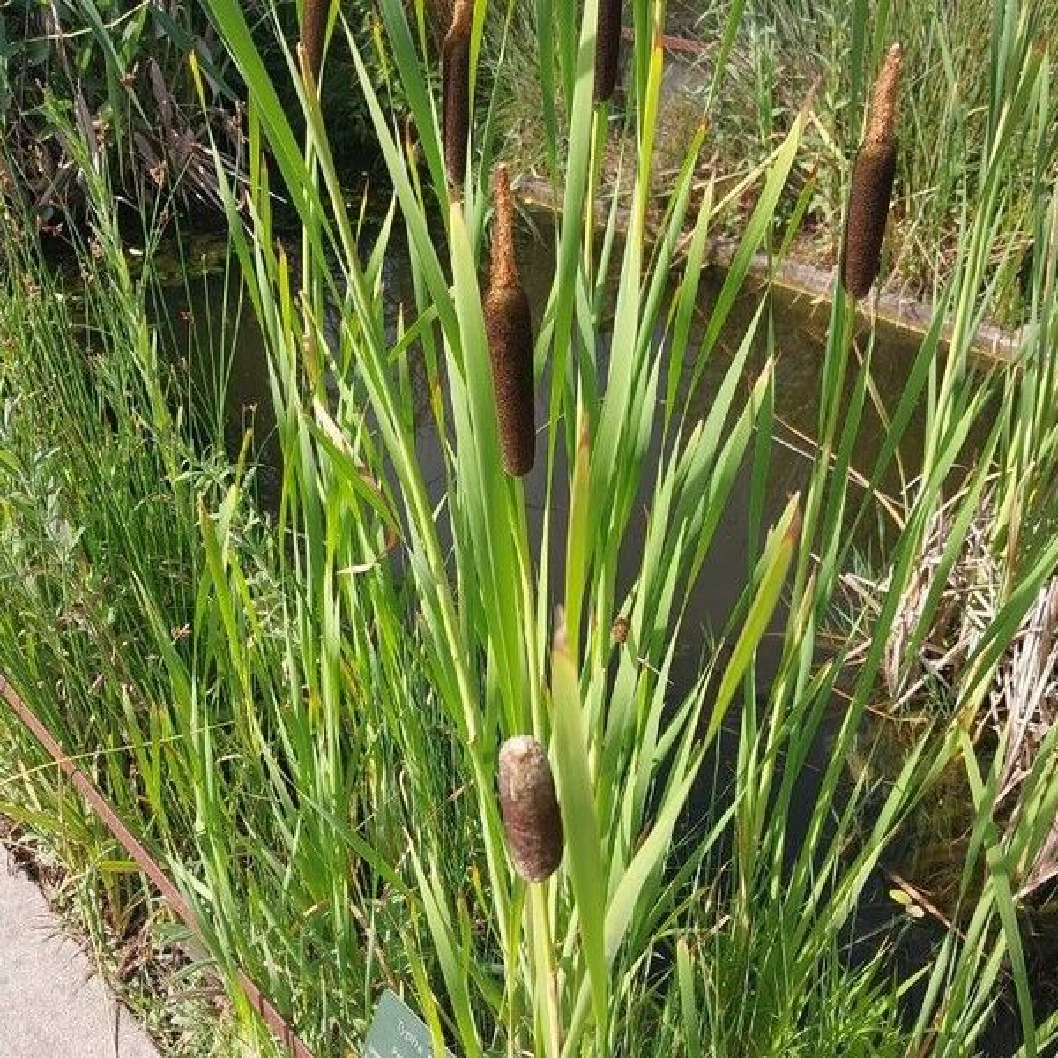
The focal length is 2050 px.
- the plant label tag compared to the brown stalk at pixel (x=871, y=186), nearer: the brown stalk
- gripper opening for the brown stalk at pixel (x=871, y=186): 0.03m
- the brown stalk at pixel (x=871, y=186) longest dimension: 0.20m
